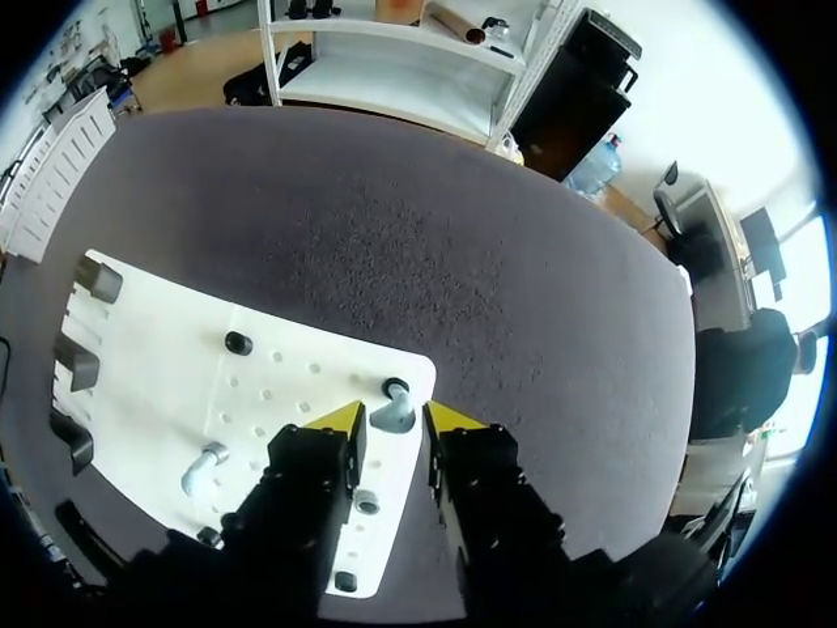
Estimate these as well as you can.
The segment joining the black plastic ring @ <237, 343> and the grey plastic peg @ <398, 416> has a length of 8.4 cm.
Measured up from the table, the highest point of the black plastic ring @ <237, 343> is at 1.7 cm.
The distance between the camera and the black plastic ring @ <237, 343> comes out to 11.7 cm.
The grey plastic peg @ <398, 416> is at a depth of 10.1 cm.
